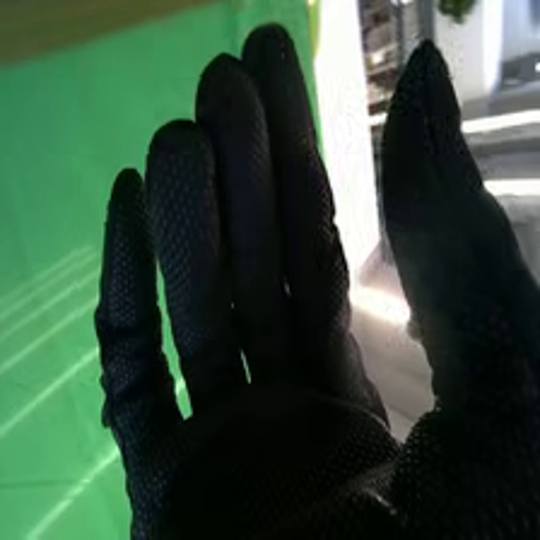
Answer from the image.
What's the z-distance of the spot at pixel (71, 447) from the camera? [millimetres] About 672 millimetres.
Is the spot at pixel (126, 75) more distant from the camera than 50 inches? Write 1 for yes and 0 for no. 0
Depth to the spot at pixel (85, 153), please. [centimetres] About 66.2 centimetres.
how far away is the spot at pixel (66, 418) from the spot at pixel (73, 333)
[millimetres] About 118 millimetres.
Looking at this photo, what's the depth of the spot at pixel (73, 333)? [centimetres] About 66.7 centimetres.
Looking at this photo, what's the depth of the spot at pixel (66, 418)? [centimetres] About 66.4 centimetres.
